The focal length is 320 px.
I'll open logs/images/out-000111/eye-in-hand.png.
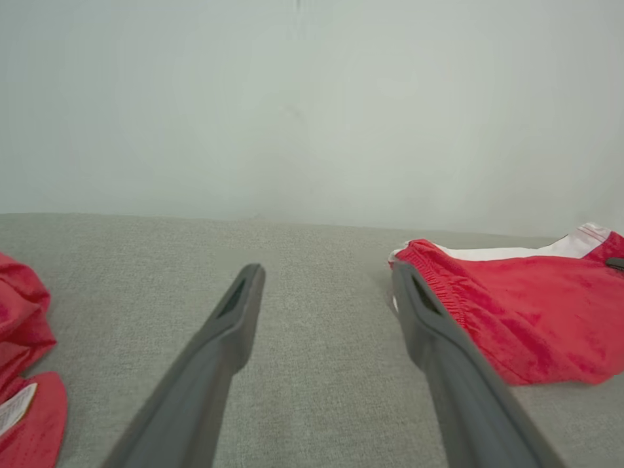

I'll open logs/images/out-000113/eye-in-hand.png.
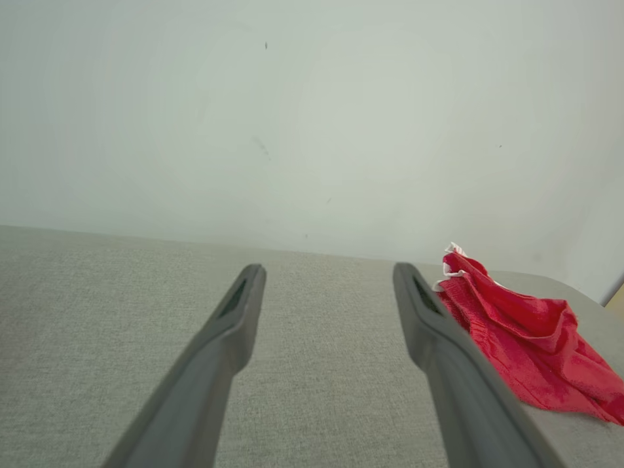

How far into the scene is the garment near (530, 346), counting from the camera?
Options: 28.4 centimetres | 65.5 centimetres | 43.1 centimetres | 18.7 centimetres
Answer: 28.4 centimetres
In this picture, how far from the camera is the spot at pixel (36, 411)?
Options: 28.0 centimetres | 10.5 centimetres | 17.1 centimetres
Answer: 17.1 centimetres
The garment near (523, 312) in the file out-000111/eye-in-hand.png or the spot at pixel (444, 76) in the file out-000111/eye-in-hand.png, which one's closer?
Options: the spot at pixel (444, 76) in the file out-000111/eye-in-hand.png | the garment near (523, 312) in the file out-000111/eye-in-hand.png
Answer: the garment near (523, 312) in the file out-000111/eye-in-hand.png
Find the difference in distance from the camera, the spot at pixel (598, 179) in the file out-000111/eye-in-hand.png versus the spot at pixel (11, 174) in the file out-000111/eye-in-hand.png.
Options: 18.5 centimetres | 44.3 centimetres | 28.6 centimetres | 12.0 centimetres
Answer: 28.6 centimetres
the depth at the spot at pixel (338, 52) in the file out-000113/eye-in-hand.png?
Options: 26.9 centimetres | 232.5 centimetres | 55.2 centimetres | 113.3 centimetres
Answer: 55.2 centimetres
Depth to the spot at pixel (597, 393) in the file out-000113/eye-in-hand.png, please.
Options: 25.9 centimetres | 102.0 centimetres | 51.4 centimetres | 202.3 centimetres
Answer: 25.9 centimetres
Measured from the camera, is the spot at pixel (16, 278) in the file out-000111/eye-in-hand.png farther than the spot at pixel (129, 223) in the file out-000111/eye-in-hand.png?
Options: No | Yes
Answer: No
